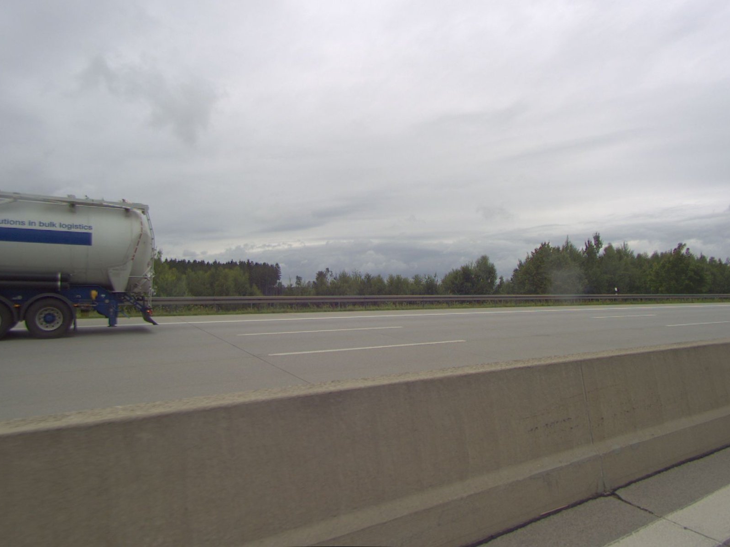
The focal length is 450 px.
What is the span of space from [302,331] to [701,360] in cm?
1033

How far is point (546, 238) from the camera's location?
45025 mm

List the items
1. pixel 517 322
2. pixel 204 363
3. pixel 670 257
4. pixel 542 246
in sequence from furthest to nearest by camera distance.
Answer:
1. pixel 670 257
2. pixel 542 246
3. pixel 517 322
4. pixel 204 363

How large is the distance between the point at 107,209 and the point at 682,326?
20.4 metres

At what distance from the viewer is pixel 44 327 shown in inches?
502

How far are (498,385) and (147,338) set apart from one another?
10.5 meters

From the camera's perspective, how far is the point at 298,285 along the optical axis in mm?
76392

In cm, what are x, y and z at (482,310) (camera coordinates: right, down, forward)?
(586, 180, 2281)

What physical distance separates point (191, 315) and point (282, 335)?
6.26 m

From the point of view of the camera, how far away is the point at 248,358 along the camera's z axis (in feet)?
29.8

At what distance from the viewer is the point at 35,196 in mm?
11685

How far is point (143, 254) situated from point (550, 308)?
2106 centimetres

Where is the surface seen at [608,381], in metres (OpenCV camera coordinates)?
(1.90, 0.82, 3.62)

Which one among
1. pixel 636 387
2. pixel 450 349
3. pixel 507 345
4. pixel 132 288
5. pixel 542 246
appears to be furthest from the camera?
pixel 542 246

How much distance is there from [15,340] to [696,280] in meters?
63.3

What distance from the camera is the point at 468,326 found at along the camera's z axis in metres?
15.9

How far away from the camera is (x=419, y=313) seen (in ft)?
67.7

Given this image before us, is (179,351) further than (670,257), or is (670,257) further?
(670,257)

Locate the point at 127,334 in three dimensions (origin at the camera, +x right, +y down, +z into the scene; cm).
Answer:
(-643, 160, 1184)

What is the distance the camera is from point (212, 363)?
8647mm

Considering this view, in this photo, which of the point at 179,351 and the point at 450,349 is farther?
the point at 450,349

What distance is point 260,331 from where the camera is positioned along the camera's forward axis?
1309cm
